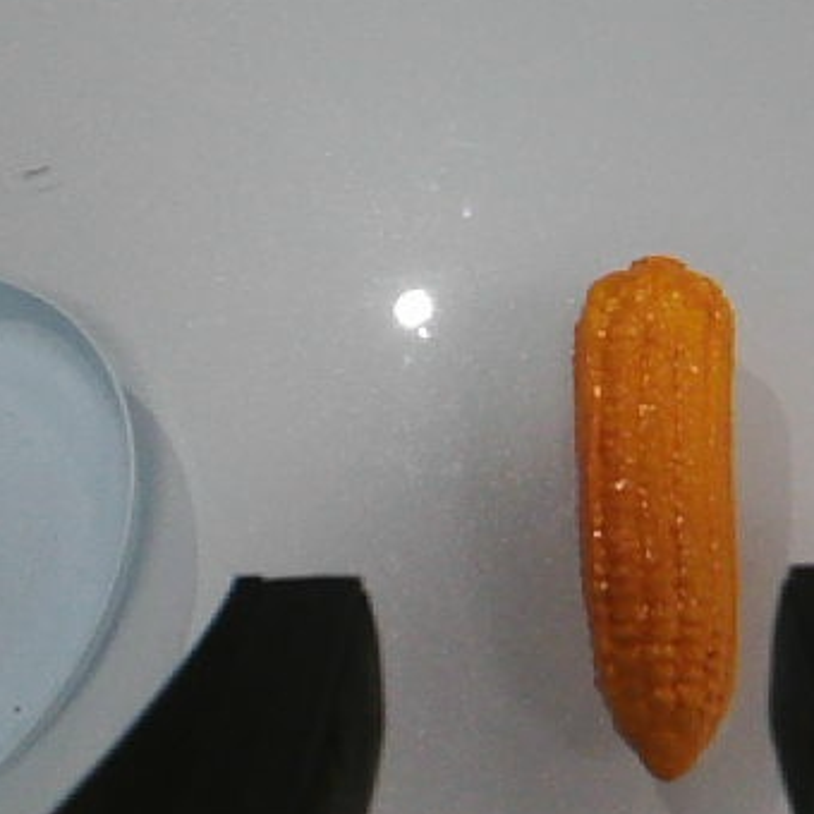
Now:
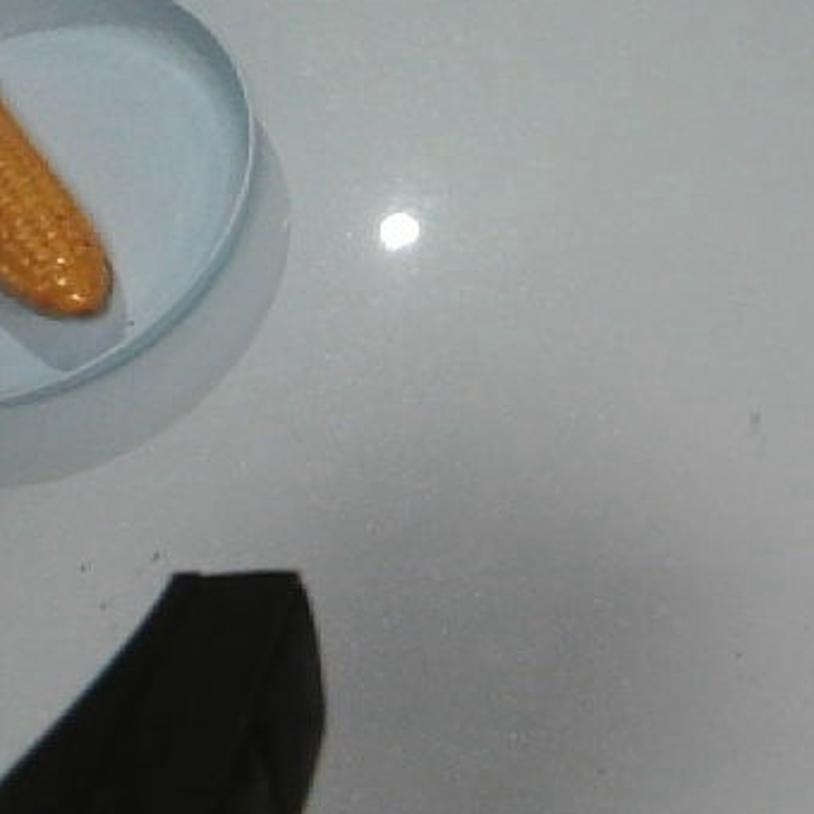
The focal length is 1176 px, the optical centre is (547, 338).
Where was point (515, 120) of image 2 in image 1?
[449, 377]
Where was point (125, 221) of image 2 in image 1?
[3, 570]
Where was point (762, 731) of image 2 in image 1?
out of view
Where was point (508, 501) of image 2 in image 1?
out of view
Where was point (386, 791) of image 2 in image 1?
out of view
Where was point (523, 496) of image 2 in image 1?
out of view
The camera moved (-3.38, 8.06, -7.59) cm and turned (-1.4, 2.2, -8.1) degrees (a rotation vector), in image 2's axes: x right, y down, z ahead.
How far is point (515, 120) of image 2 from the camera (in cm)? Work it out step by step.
Match in image 1: (449, 377)
Lens distortion: small
Without the rotation = (449, 377) rotated by (1.4, -2.2, 8.1) degrees = (401, 331)
Shift in y = 331 - 120 = 211 px
Pixels from centre = 331 - 338 = -7 px
Depth = (focal length * move down - pixels from centre * move ahead) / shift = (1176 * 8.06 - (-7) * (-7.59)) / 211 = (9478.56 - 53.13) / 211 = 9425.43 / 211 = 44.7 cm
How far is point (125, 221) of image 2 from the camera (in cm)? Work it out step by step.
Match in image 1: (3, 570)
Lens distortion: small
Without the rotation = (3, 570) rotated by (1.4, -2.2, 8.1) degrees = (-76, 461)
Shift in y = 461 - 221 = 240 px
Pixels from centre = 461 - 338 = 123 px
Depth = (focal length * move down - pixels from centre * move ahead) / shift = (1176 * 8.06 - 123 * (-7.59)) / 240 = (9478.56 - (-933.57)) / 240 = 10412.13 / 240 = 43.4 cm
